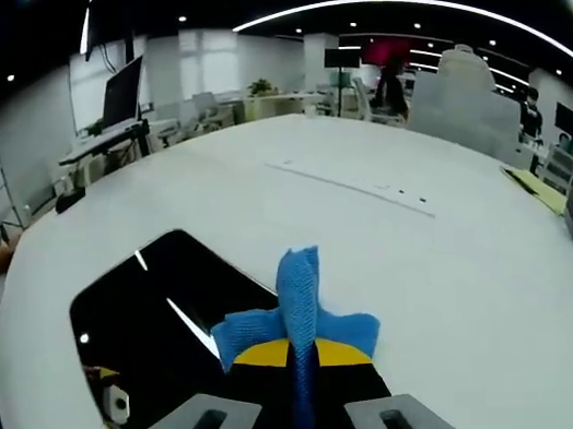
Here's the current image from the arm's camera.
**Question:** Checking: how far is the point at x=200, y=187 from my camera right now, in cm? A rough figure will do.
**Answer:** 34 centimetres

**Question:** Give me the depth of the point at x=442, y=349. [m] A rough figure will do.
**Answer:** 0.11 metres

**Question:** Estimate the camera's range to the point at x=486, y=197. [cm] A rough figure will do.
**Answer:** 29 centimetres

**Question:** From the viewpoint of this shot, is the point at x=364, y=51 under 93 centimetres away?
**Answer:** nope

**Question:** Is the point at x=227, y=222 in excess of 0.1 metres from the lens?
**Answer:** yep

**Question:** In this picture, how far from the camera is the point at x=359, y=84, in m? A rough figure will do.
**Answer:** 1.69 metres

